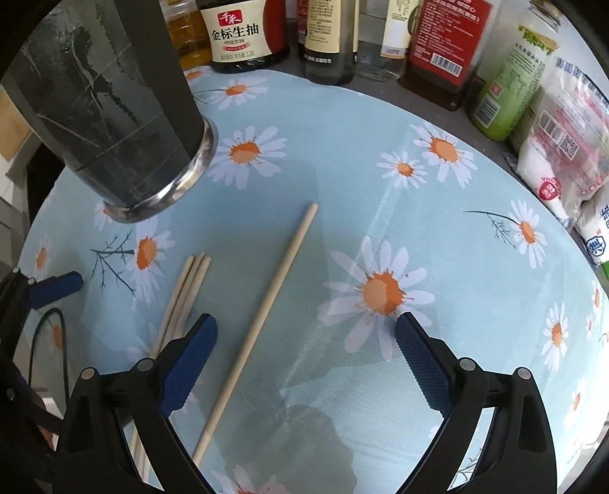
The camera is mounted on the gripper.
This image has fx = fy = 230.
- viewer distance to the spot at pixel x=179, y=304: 4.7 in.
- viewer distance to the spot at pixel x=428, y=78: 6.5 in.
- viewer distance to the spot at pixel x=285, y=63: 8.2 in.
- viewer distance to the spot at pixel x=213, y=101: 7.3 in.
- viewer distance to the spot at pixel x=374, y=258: 5.1 in.
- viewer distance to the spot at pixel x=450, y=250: 5.1 in.
